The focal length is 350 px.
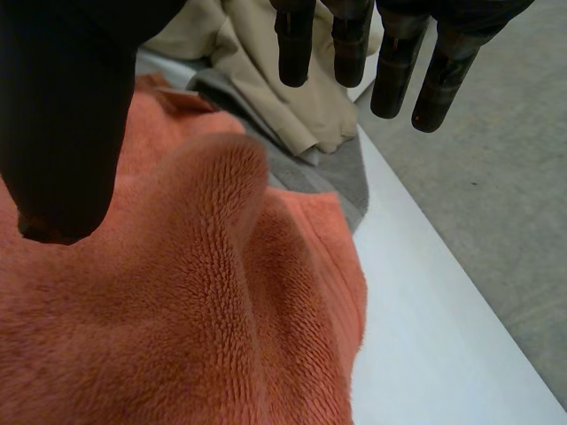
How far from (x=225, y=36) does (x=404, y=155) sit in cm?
47.9

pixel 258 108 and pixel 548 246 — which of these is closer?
pixel 258 108

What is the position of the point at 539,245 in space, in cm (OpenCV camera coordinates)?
(38.0, 5.3, 50.7)

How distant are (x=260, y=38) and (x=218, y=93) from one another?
3.70 inches

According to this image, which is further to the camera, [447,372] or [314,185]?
[314,185]

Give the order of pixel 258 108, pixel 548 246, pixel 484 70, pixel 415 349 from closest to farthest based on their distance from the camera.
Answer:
pixel 415 349, pixel 258 108, pixel 548 246, pixel 484 70

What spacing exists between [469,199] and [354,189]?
289 millimetres

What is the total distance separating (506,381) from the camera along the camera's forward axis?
0.382 m

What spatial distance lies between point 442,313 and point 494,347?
0.105 m

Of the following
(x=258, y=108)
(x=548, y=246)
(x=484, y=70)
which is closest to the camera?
(x=258, y=108)

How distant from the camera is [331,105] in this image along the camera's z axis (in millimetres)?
474

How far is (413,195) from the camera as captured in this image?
2.243 ft

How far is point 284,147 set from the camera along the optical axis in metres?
0.390

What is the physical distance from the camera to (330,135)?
45.9cm

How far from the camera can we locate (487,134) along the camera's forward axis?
601 mm

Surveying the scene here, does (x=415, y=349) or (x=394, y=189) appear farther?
(x=394, y=189)

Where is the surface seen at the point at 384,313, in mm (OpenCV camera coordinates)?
(91, 92, 307)

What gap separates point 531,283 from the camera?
0.504m

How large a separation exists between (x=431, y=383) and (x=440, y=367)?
35 mm

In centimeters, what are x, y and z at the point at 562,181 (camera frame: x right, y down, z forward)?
(41.2, -4.2, 50.5)

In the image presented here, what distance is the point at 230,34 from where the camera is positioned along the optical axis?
364 millimetres

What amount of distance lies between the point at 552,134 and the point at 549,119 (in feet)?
0.081

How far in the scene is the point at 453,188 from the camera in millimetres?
625
